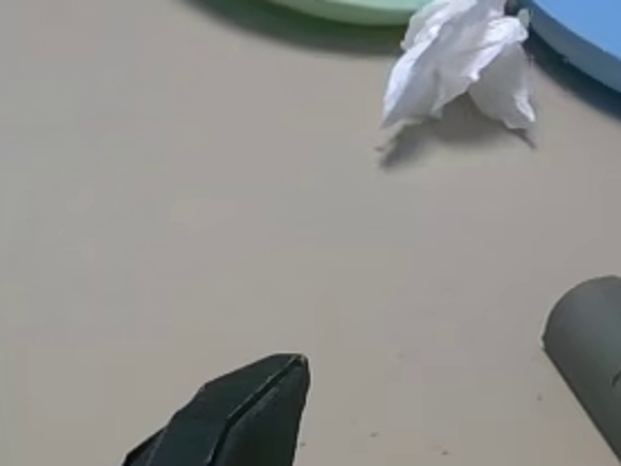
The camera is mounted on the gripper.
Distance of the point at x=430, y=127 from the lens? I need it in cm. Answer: 35.8
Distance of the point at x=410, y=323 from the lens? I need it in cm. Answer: 26.7
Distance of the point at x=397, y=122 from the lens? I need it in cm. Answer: 33.1
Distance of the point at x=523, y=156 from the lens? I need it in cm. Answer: 35.2
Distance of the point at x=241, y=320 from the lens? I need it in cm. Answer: 25.8
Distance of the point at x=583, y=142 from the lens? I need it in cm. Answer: 36.8
